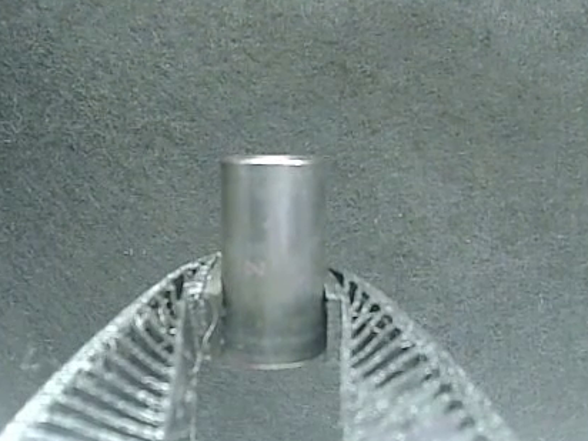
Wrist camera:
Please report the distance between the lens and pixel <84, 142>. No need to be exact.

24 cm

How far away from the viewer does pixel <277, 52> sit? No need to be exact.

24 cm

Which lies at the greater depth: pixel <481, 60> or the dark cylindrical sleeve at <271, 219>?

pixel <481, 60>

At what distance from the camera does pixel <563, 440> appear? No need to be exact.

23 cm

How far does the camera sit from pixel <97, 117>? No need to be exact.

24 cm

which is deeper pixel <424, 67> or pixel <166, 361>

pixel <424, 67>

